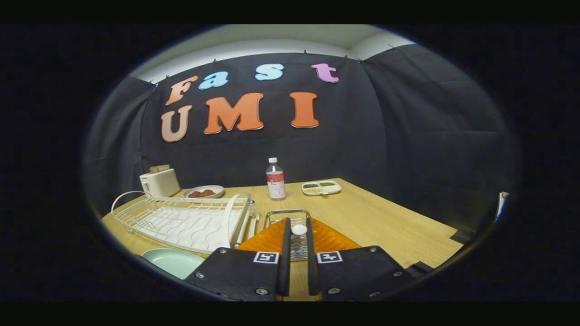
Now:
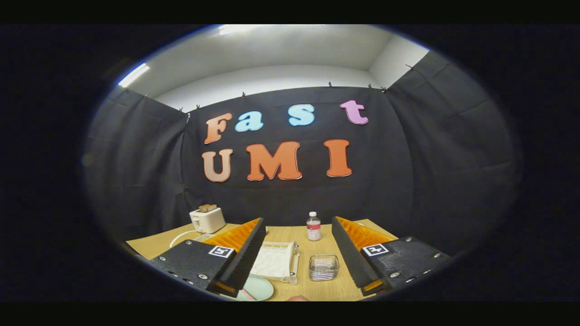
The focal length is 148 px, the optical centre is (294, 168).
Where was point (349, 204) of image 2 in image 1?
[317, 158]
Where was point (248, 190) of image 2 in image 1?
[204, 146]
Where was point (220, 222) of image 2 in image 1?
[173, 186]
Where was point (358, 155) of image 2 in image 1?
[327, 110]
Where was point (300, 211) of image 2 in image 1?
[261, 165]
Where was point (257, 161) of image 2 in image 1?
[216, 113]
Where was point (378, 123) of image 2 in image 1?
[350, 84]
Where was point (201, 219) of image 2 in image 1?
[150, 181]
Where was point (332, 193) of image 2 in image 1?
[297, 148]
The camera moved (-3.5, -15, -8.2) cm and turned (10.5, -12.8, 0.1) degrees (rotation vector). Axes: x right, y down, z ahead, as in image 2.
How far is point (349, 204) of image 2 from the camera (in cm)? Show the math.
Match in image 1: (317, 158)
Lens distortion: too large to triangulate
Estimated depth ≈ 82.8 cm
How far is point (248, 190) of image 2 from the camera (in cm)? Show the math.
Match in image 1: (204, 146)
Lens distortion: too large to triangulate
Estimated depth ≈ 88.9 cm
